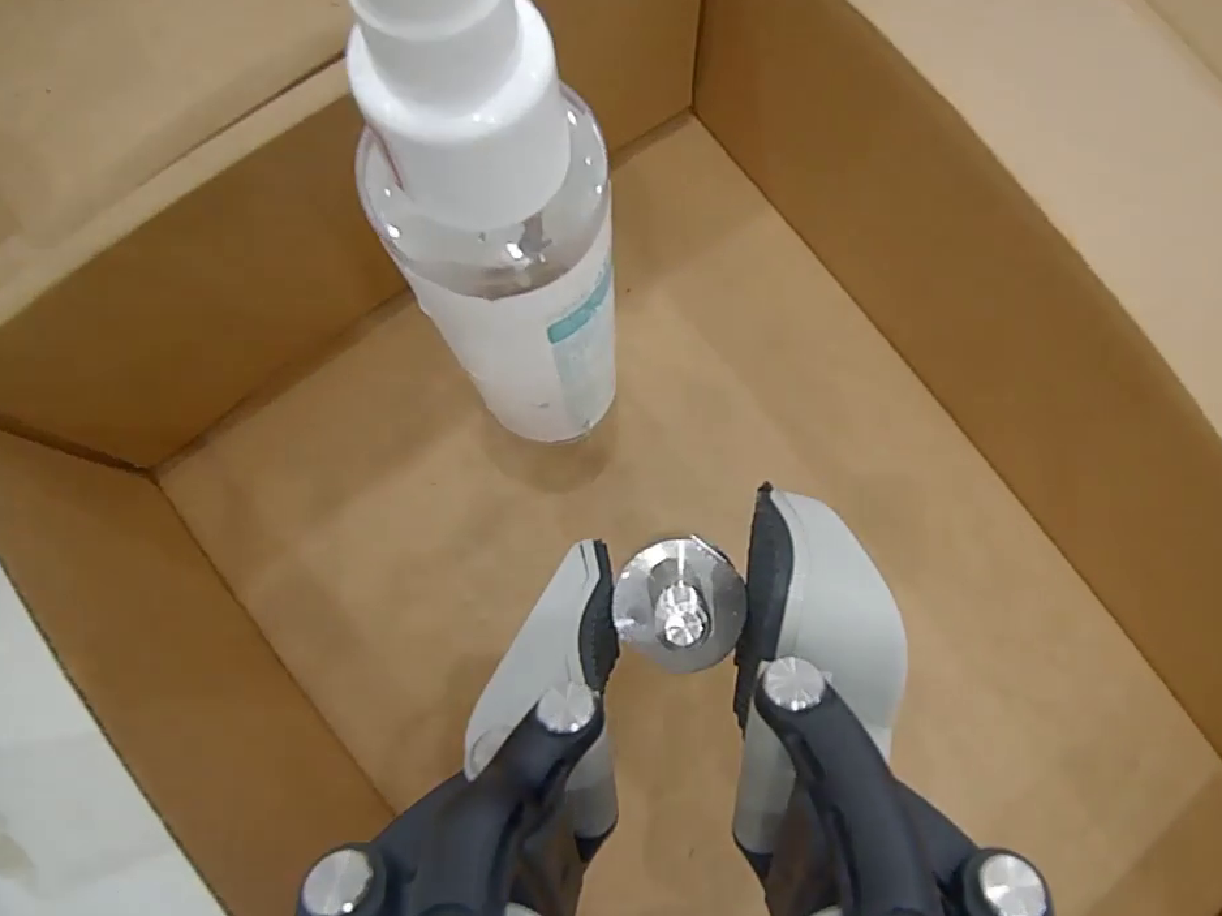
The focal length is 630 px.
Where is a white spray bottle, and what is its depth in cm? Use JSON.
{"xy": [482, 166], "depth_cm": 8.1}
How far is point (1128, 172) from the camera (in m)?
0.157
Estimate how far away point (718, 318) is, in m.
0.195
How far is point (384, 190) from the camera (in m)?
0.091
